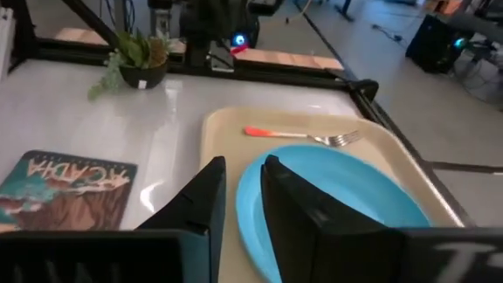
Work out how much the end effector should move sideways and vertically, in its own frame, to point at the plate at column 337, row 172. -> 0.165m right, then 0.165m down
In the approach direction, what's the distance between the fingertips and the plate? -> 0.284m
